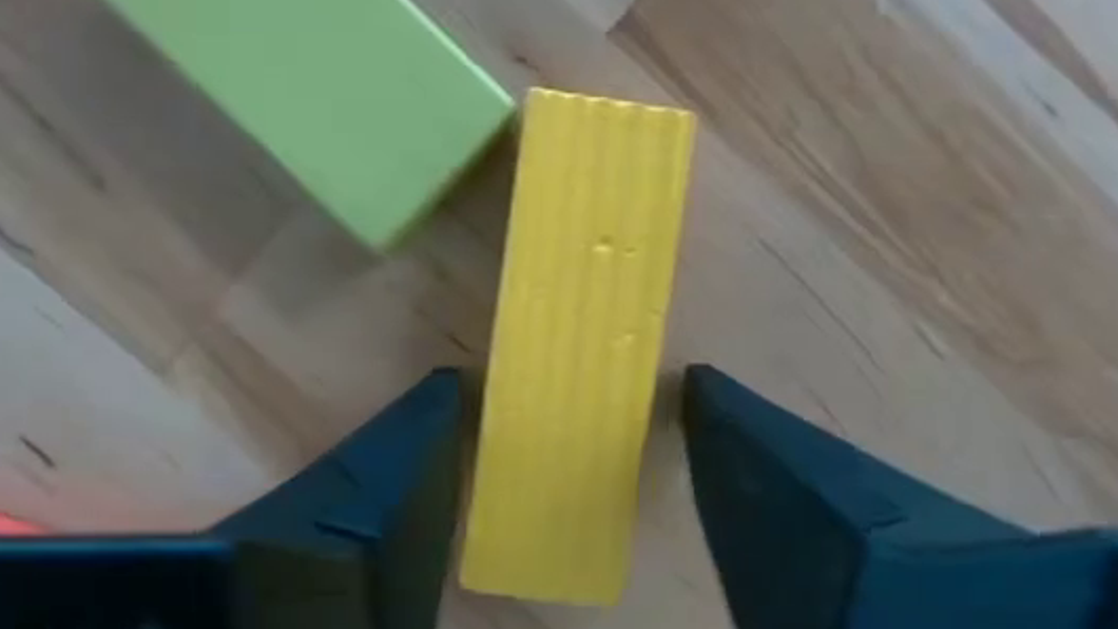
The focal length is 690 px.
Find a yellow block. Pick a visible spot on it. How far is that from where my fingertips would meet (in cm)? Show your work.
Where the fingertips would meet: pixel (577, 394), depth ~ 10.9 cm
Yellow block: pixel (606, 157), depth ~ 9.6 cm
Ahead = object depth - fingertip depth = 9.6 - 10.9 = -1.3 cm
Right of the fingertips ~ 0.3 cm
Down from the fingertips ~ -3.5 cm
Distance = sqrt(ahead**2 + right**2 + down**2) = sqrt((-1.3)**2 + 0.3**2 + (-3.5)**2) = 3.7 cm
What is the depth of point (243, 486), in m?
0.113
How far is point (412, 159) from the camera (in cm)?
9.4
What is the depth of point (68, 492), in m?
0.113
